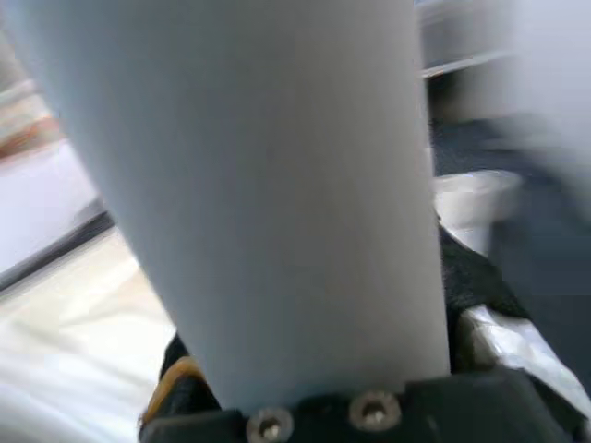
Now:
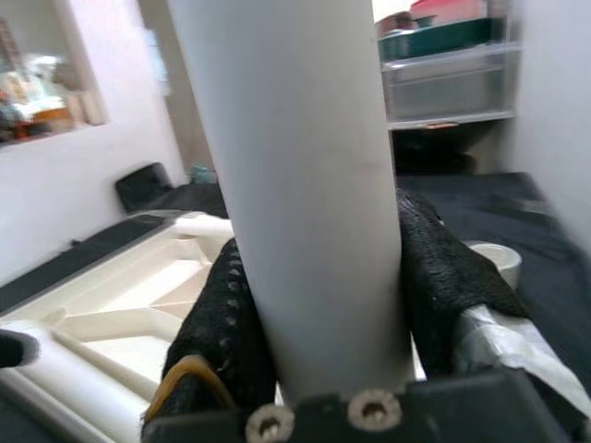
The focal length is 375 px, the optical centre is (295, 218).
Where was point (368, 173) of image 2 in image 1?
moved
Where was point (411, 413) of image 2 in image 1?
on the gripper
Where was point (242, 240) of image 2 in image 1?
moved
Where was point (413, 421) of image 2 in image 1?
on the gripper
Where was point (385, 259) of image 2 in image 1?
moved
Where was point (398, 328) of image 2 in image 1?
on the gripper
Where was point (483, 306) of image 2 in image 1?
on the gripper
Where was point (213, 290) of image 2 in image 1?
on the gripper
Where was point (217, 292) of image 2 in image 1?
on the gripper
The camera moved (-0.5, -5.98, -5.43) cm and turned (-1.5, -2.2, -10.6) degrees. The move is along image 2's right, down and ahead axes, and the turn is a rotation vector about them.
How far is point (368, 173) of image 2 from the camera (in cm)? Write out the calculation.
Same point in image 1: it moved, so can't triangulate
Depth ≈ 6.1 cm
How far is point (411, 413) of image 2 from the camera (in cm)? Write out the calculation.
Same point in image 1: it moves with the camera, so can't triangulate
Depth ≈ 5.6 cm
